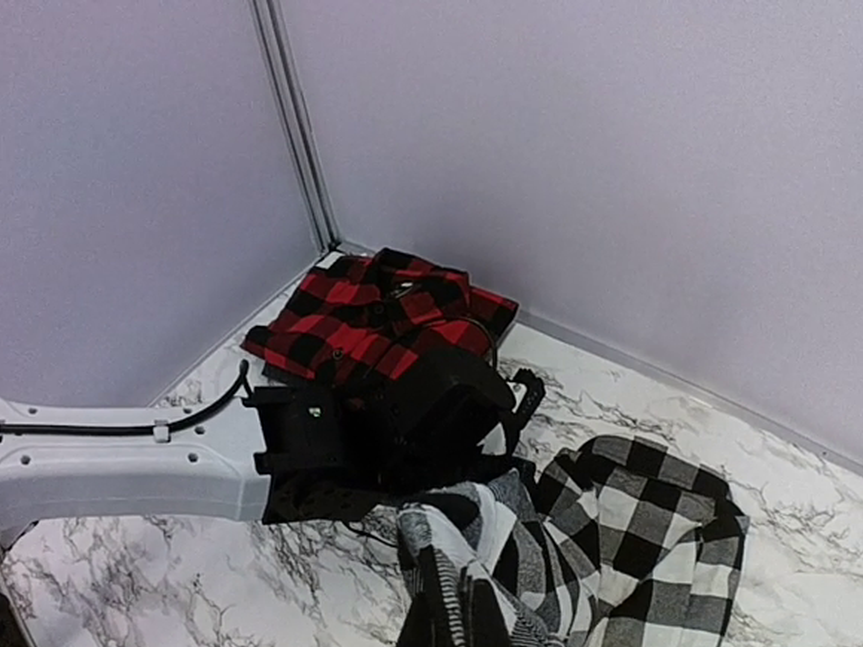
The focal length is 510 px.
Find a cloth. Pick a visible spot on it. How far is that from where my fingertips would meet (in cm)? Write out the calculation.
Where the fingertips would meet: pixel (436, 612), depth: about 9.4 cm
Cloth: pixel (362, 316), depth: about 59.8 cm
Ahead = object depth - fingertip depth = 59.8 - 9.4 = 50.4 cm
Right of the fingertips: about -8.1 cm
Down from the fingertips: about -9.5 cm
Straight-line distance = sqrt(ahead^2 + right^2 + down^2) = sqrt(50.4^2 + (-8.1)^2 + (-9.5)^2) = 51.9 cm
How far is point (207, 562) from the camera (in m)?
0.47
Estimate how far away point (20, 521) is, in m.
0.21
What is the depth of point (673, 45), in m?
0.34
